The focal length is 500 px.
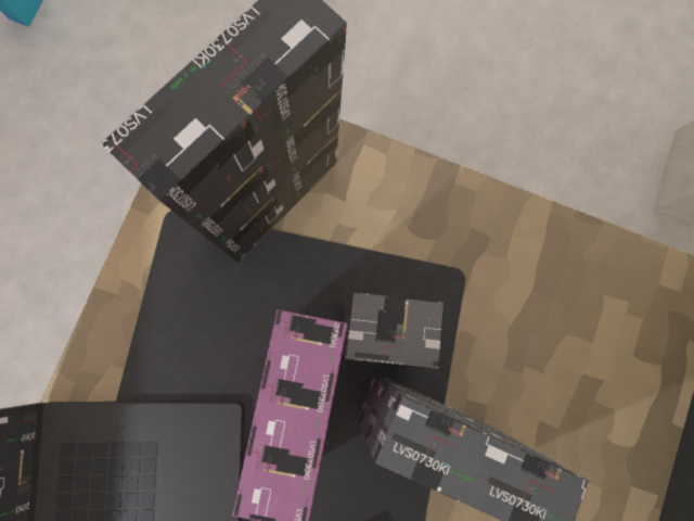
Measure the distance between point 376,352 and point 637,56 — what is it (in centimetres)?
166.8

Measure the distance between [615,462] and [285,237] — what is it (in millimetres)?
506

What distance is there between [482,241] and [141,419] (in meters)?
0.480

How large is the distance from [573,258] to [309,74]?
45.9 centimetres

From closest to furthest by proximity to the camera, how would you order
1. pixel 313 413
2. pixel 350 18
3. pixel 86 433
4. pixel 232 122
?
pixel 232 122, pixel 313 413, pixel 86 433, pixel 350 18

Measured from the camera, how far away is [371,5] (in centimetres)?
163.7

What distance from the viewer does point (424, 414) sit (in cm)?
41.4

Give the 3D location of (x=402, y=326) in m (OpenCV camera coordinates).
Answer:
(0.055, 0.065, 0.497)

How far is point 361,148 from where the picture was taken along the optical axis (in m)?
0.676

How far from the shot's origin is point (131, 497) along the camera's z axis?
23.22 inches

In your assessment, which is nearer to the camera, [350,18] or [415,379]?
[415,379]

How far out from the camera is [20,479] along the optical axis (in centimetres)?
56.7

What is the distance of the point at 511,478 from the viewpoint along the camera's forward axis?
0.410m

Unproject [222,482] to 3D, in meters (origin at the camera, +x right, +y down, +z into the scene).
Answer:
(-0.147, 0.263, 0.598)

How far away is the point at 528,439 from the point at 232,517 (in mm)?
373

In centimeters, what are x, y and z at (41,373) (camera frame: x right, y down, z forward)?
(-86.8, 32.2, 143.4)

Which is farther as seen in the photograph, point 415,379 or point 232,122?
point 415,379

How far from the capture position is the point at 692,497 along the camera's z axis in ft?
1.940

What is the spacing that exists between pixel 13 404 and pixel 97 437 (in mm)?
1061

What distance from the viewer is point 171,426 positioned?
23.77 inches

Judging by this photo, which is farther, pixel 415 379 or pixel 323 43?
pixel 415 379

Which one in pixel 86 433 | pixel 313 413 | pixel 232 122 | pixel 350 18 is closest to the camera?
pixel 232 122

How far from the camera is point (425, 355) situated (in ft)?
1.621
